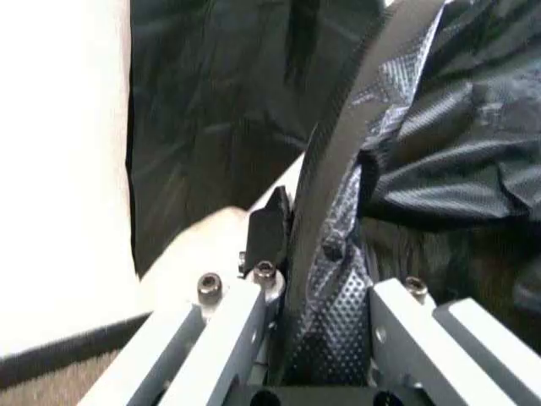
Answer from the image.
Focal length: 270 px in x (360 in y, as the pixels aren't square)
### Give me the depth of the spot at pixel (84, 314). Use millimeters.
391 mm

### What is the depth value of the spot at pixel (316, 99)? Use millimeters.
335 mm

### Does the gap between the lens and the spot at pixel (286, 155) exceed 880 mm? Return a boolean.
false

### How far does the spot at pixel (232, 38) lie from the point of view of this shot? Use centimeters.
29 cm

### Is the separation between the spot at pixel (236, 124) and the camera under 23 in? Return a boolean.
true

